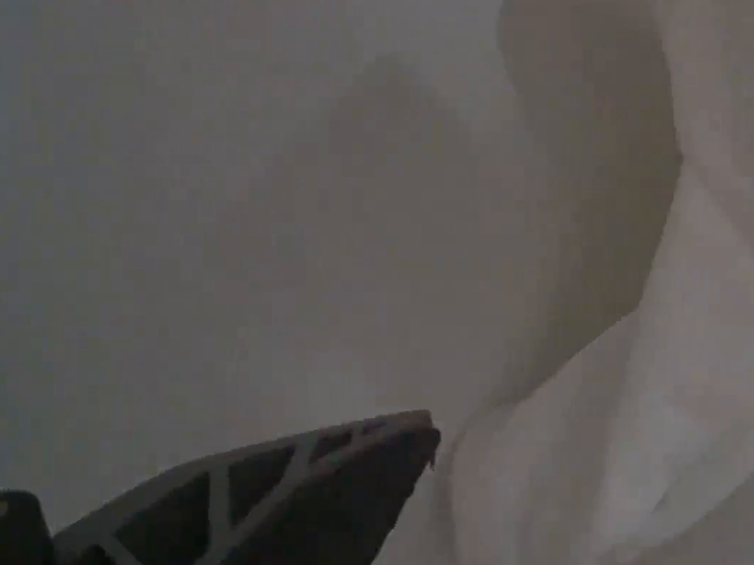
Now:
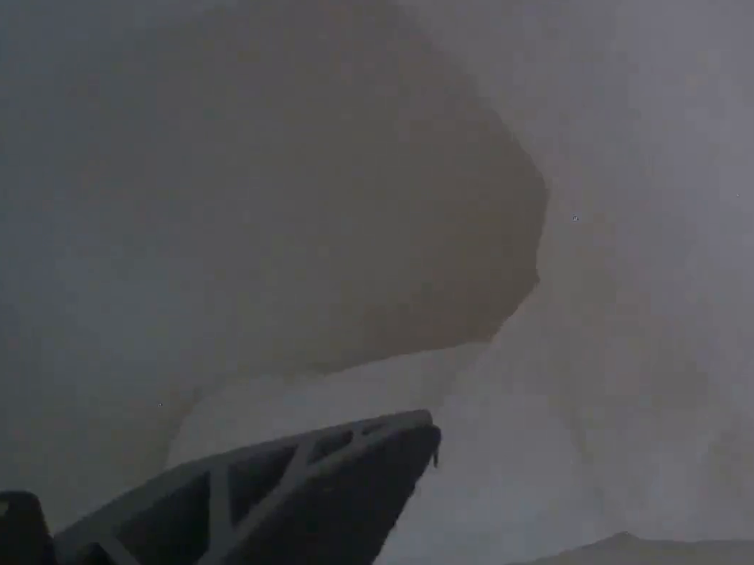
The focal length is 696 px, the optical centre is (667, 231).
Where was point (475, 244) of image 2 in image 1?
[613, 221]
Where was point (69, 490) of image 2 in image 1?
out of view
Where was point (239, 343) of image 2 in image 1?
[468, 387]
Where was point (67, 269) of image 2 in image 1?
[305, 391]
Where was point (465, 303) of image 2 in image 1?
[626, 275]
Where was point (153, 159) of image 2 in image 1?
[333, 266]
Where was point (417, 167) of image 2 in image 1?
[542, 176]
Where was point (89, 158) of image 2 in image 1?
[281, 290]
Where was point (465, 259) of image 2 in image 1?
[611, 237]
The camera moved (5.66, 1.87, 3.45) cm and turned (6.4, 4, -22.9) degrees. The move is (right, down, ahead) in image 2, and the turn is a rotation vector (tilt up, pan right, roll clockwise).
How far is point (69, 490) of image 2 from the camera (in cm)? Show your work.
In image 1: out of view, so can't triangulate
Depth by eye ≈ 33.6 cm
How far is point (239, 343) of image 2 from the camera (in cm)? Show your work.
In image 1: (468, 387)
Lens distortion: too large to triangulate
Depth by eye ≈ 39.9 cm
